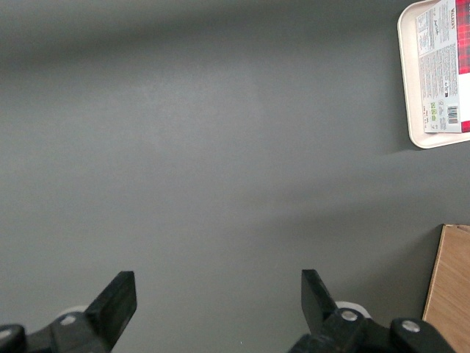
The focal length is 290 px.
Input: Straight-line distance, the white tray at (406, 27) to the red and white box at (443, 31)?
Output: 7.6 cm
